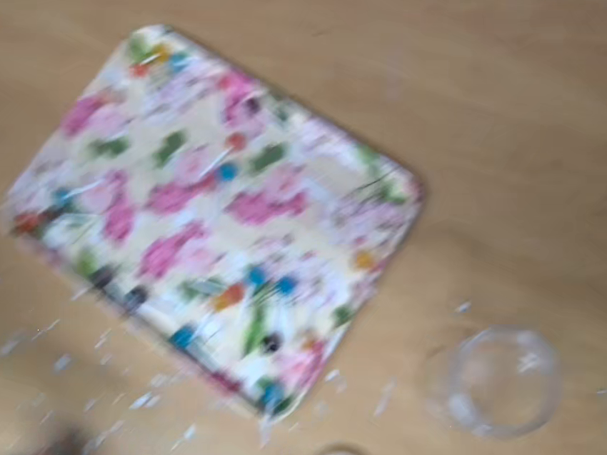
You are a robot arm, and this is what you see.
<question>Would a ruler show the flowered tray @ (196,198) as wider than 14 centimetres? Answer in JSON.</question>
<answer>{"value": true}</answer>
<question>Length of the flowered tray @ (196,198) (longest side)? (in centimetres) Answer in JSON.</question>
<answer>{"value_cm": 30.2}</answer>
